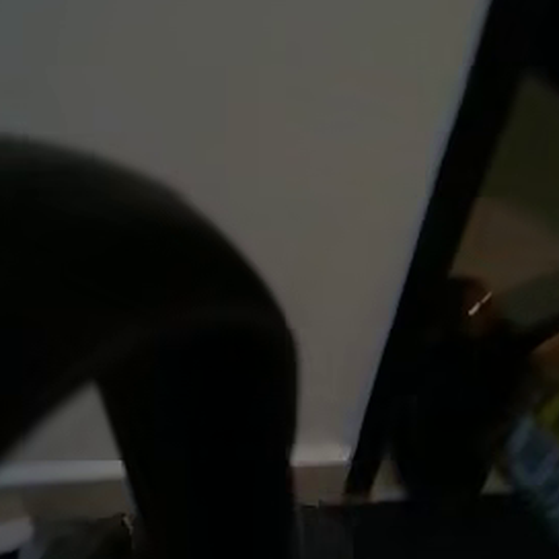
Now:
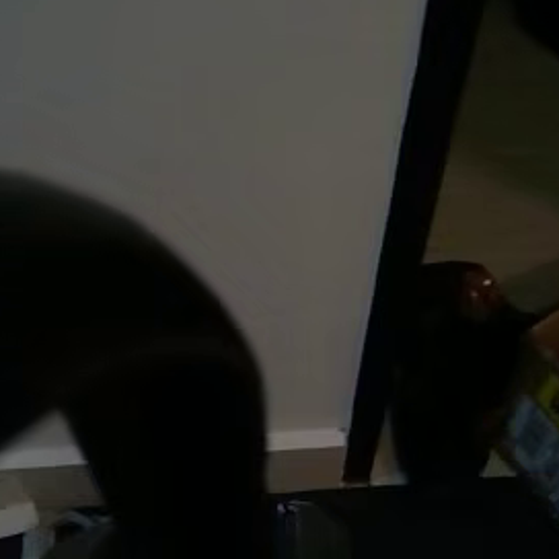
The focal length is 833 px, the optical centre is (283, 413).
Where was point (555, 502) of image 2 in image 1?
[554, 519]
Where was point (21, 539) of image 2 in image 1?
[16, 555]
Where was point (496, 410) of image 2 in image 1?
[496, 427]
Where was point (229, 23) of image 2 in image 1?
[275, 40]
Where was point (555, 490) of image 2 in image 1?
[554, 507]
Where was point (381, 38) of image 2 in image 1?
[423, 60]
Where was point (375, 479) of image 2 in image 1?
[375, 495]
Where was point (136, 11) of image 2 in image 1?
[184, 24]
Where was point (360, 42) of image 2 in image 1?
[402, 63]
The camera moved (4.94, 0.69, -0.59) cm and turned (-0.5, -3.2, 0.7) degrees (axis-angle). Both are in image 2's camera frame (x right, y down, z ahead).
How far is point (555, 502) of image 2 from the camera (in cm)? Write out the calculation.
In image 1: (554, 519)
Lens distortion: small
With the camera's turn undone = (554, 519) rotated by (0.5, 3.2, -0.7) degrees = (607, 510)
Parallax in x = 607 − 555 = 52 px
Pixels from centre = 607 − 283 = 324 px
Depth = (focal length × move right − pixels from centre × move ahead) / parallax = (833 × 4.94 − 324 × (-0.59)) / 52 = (4115.02 − (-191.16)) / 52 = 4306.18 / 52 = 82.8 cm
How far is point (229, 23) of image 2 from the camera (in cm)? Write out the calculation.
In image 1: (275, 40)
Lens distortion: small
With the camera's turn undone = (275, 40) rotated by (0.5, 3.2, -0.7) degrees = (317, 31)
Parallax in x = 317 − 229 = 88 px
Pixels from centre = 317 − 283 = 34 px
Depth = (focal length × move right − pixels from centre × move ahead) / parallax = (833 × 4.94 − 34 × (-0.59)) / 88 = (4115.02 − (-20.06)) / 88 = 4135.08 / 88 = 47.0 cm
